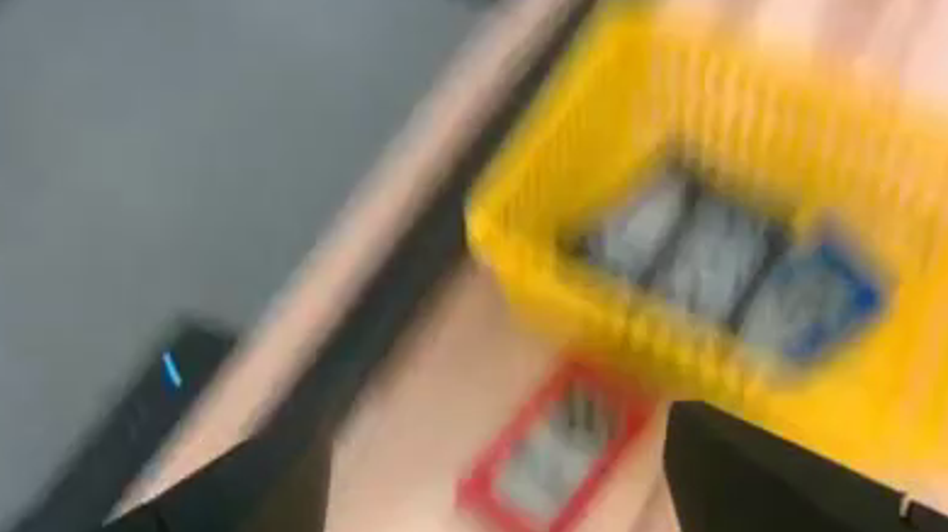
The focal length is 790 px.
From where the picture was taken, the yellow basket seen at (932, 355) is about 249 mm away.
The sideways correction needed to align the end effector with the yellow basket is 147 mm right.
